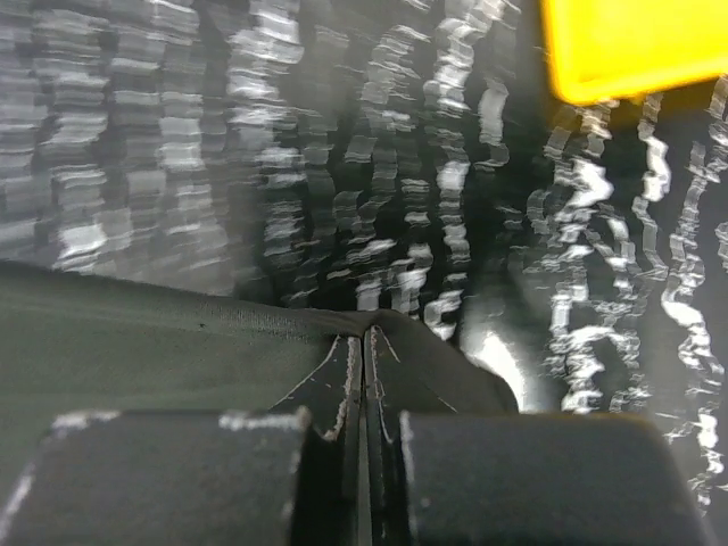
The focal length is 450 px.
1. Which would the camera see as farther away: the surface at x=580, y=92 or the surface at x=241, y=446?
The surface at x=580, y=92
2. Say the depth of the surface at x=522, y=132.
411 mm
3. What's the distance to the surface at x=262, y=133 from the camera position?
485 mm
